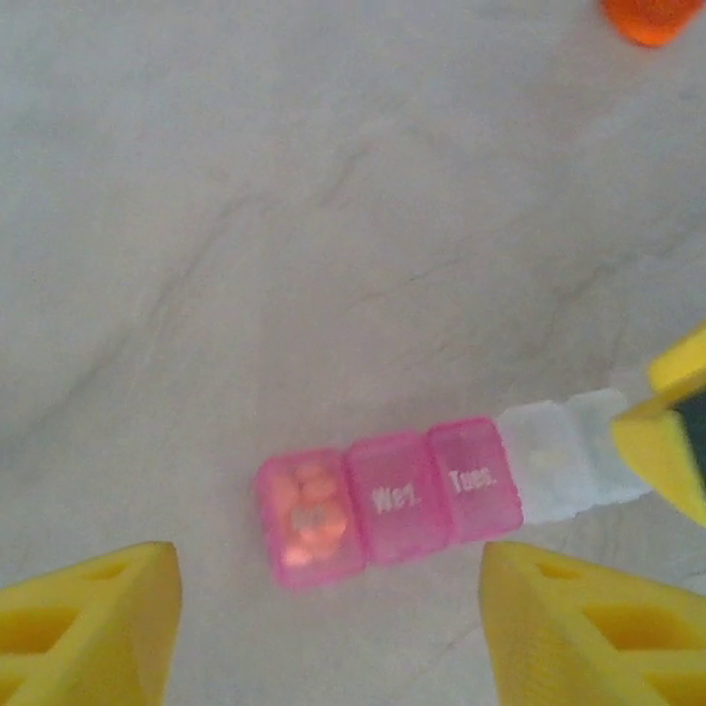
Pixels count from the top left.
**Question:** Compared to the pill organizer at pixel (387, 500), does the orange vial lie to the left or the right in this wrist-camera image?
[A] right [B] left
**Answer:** A

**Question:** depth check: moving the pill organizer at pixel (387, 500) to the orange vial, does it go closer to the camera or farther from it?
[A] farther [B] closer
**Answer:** A

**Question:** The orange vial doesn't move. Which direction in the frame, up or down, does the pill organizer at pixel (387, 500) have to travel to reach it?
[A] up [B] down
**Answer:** A

